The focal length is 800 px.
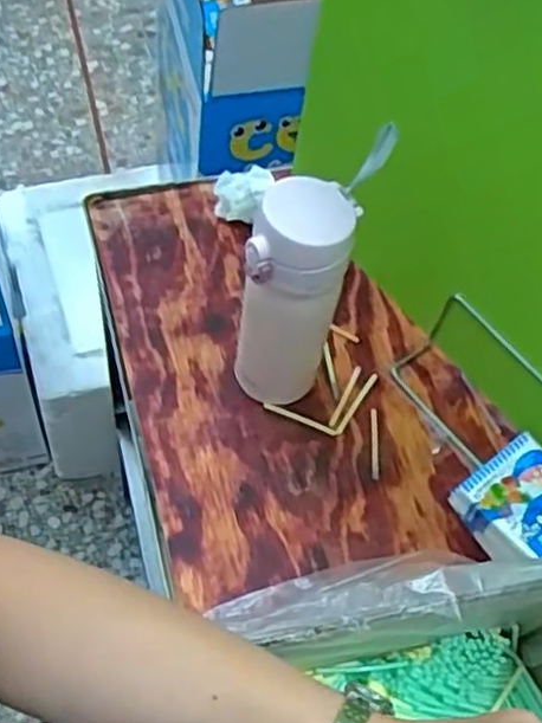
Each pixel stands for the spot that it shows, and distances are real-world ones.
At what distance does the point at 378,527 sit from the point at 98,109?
4.638ft

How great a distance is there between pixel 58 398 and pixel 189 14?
0.499 m

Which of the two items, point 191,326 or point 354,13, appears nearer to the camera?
point 354,13

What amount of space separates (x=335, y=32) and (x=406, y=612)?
0.448m

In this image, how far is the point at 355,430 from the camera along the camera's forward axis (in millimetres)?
670

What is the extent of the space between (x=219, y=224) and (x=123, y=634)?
49.5cm

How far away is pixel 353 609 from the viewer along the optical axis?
0.431m

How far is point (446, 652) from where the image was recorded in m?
0.514

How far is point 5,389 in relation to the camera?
1.090 metres

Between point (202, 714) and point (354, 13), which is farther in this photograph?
point (354, 13)

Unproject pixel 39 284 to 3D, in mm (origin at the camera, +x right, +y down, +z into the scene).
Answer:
(-347, -112, 1198)

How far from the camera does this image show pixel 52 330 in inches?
44.65

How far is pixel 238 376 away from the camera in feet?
2.213

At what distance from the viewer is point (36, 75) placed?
1833mm

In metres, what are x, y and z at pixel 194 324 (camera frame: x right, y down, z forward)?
(-0.069, -0.031, 0.718)

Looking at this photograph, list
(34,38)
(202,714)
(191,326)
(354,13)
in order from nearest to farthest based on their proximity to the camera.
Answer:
(202,714), (354,13), (191,326), (34,38)

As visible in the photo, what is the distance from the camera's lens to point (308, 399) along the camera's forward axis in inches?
26.73

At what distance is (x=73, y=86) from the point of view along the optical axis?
183.8 cm

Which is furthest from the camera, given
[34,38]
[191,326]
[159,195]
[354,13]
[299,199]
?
[34,38]

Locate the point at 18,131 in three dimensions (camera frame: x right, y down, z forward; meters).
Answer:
(-0.544, -0.484, 1.757)

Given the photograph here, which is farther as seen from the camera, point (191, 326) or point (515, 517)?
point (191, 326)

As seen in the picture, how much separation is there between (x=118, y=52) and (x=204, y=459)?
150.2 cm

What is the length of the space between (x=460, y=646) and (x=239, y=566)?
0.171 meters
